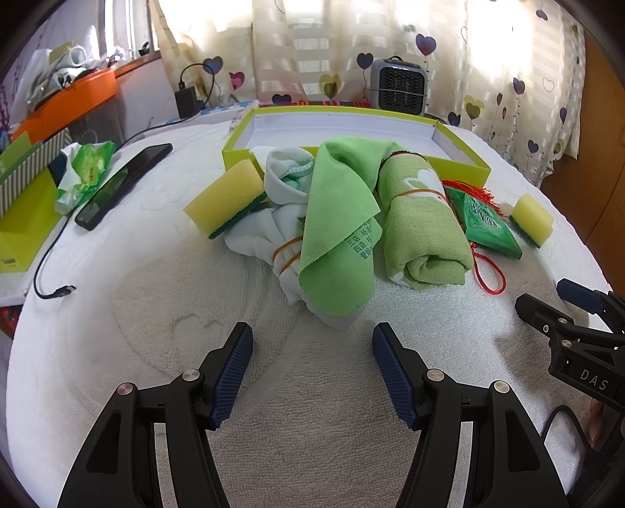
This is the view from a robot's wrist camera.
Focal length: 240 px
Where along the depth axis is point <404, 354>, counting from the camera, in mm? Its depth is about 86 mm.
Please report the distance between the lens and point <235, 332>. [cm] The depth is 10.4 cm.
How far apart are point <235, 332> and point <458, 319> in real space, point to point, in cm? About 12.6 cm, straight-line.
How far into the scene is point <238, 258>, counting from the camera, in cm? 15.6 cm or so.
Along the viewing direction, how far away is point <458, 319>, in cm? Point <458, 319> sits about 12.5 cm away.
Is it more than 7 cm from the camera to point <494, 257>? yes
